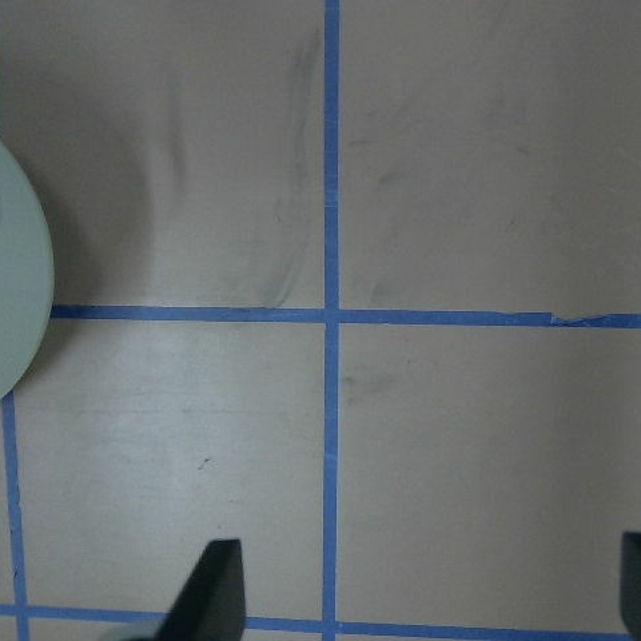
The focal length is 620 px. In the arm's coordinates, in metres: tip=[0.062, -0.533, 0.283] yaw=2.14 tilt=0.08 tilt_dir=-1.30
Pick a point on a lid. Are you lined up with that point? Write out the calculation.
Lid: at (2, 270)
Going straight down, the gripper lands at: (430, 375)
Offset right in the picture ≈ -0.258 m
Offset up in the picture ≈ 0.077 m
Picture right, in the arm's axes = (cos(yaw), sin(yaw)) = (cos(2.14), sin(2.14)) = (-0.539, 0.842)
Picture up, in the arm's axes = (-sin(yaw), cos(yaw)) = (-0.842, -0.539)
Move = offset right · picture right + offset up · picture up = -0.258 · (-0.539, 0.842) + 0.077 · (-0.842, -0.539) = (0.074, -0.259) m
Target = tip + move = (0.062, -0.533) + (0.074, -0.259) = (0.136, -0.792) m
Length of the move = √(0.074² + (-0.259)²) = 0.269 m
Lined up (within 0.02 m)? 0.269 ≥ 0.02, so no
